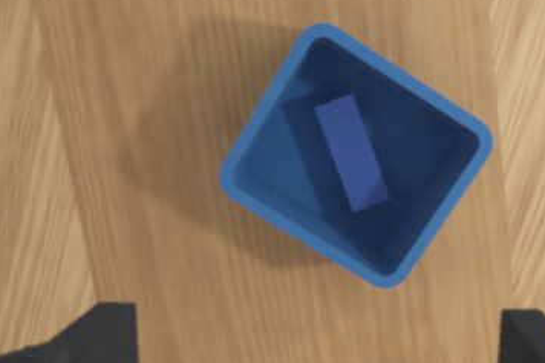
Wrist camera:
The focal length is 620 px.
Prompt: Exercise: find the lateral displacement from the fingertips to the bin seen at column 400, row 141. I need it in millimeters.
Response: 52 millimeters right.

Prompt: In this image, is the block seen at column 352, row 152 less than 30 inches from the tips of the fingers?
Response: Yes.

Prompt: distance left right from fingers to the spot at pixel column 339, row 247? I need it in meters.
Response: 0.01 meters right.

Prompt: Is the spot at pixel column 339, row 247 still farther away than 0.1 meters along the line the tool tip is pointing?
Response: Yes.

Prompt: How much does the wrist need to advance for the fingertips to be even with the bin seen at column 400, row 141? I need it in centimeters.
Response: Roughly 30 centimeters.

